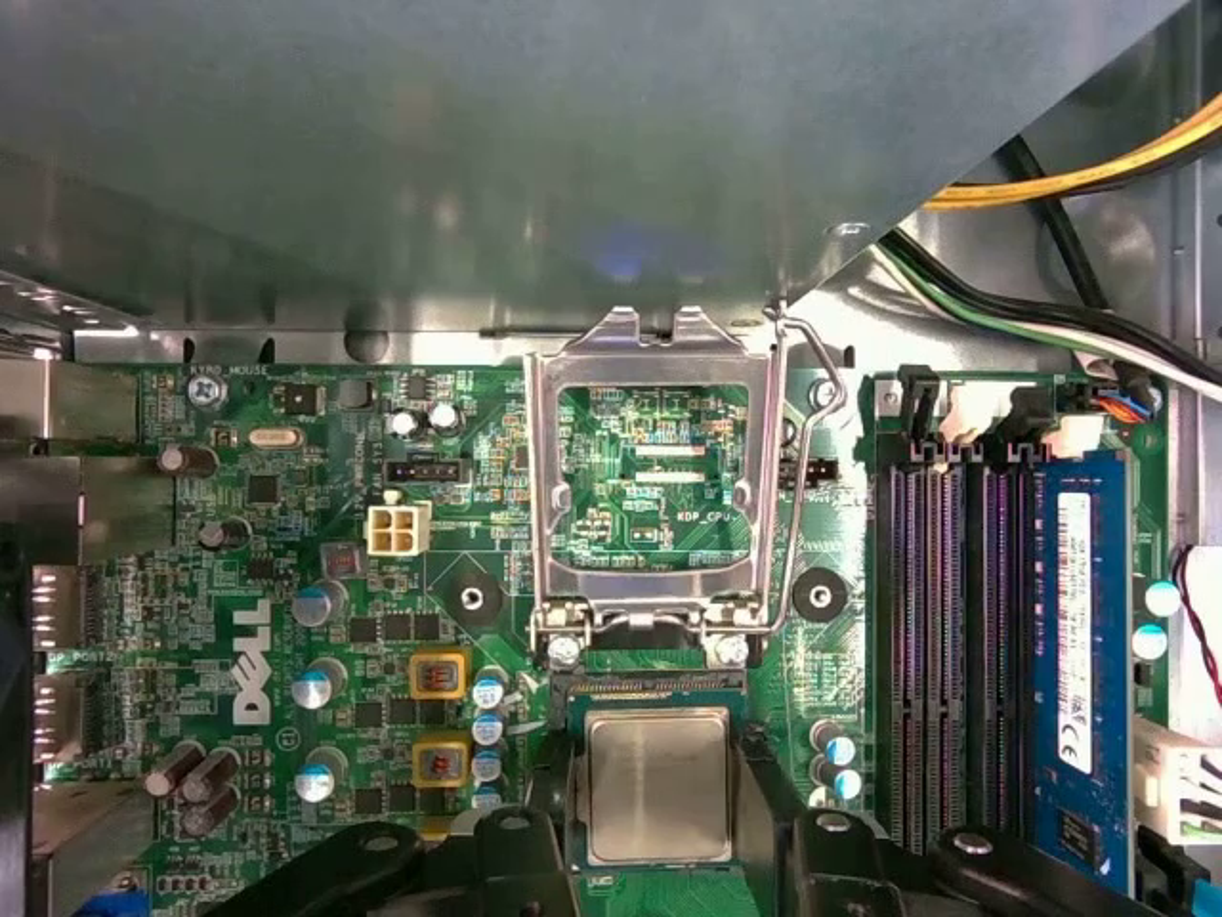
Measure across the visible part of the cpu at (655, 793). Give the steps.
Physical span ≈ 3.3 cm
Endpoints: (655, 709), (655, 864)
Span in pixels = 864 - 709 = 155 px
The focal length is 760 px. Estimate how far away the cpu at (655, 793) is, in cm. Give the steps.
Depth = focal length * physical span / span in pixels = 760 * 3.3 / 155 = 16.2 cm
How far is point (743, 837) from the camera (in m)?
0.140
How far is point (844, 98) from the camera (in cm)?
6.3
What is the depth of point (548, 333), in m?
0.169
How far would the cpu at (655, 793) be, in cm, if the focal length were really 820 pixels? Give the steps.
Depth = focal length * physical span / span in pixels = 820 * 3.3 / 155 = 17.5 cm
